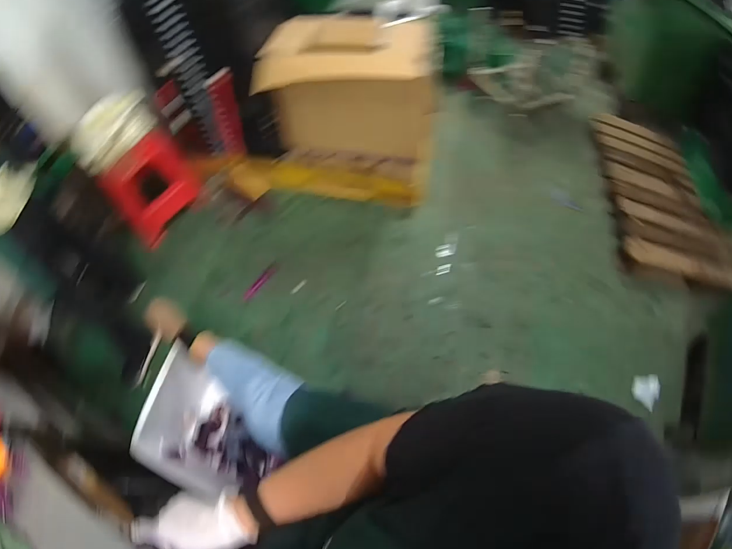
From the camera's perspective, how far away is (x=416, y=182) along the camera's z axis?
59.92 inches

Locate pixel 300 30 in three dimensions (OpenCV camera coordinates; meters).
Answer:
(-0.193, -0.880, 1.065)

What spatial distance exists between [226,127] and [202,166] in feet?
0.813

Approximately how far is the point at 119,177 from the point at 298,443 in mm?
1409

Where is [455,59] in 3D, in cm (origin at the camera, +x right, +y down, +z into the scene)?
(58.3, -119.3, 175.9)

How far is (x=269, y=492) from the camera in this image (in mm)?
322

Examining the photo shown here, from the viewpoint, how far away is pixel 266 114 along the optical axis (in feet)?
4.228

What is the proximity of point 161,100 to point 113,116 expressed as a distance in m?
0.218

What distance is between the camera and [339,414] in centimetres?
56.1

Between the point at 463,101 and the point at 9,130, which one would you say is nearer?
the point at 9,130

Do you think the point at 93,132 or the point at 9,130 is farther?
the point at 93,132

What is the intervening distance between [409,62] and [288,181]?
2.510 feet

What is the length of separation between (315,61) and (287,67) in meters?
0.097

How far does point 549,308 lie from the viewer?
4.610 ft

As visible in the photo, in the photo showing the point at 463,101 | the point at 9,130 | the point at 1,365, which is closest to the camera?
the point at 9,130

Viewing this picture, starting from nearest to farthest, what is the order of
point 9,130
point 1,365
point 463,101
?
point 9,130
point 1,365
point 463,101

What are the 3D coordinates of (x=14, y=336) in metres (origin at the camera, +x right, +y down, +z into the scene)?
(-1.734, 0.387, 1.138)

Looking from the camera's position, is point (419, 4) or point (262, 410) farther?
point (419, 4)

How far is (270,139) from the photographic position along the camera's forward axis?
4.647ft

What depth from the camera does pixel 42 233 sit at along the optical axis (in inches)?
49.34

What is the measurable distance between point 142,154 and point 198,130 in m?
0.278

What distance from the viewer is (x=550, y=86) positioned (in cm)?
153.4

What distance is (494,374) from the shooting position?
4.106ft
